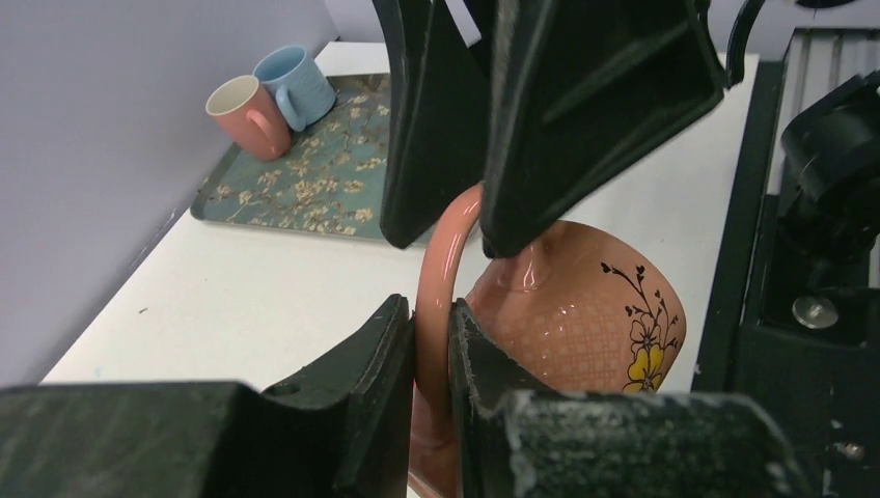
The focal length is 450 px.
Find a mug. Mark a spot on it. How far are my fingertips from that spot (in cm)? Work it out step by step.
Where the fingertips would meet: pixel (431, 303), depth ≈ 14.9 cm
Mug: pixel (289, 73), depth ≈ 63.7 cm
Ahead = object depth − fingertip depth = 63.7 − 14.9 = 48.8 cm
Right of the fingertips ≈ -21.9 cm
Down from the fingertips ≈ -27.4 cm
Straight-line distance = √(ahead² + right² + down²) = √(48.8² + (-21.9)² + (-27.4)²) = 60.1 cm
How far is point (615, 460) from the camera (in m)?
0.03
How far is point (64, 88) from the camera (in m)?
0.53
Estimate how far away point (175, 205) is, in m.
0.68
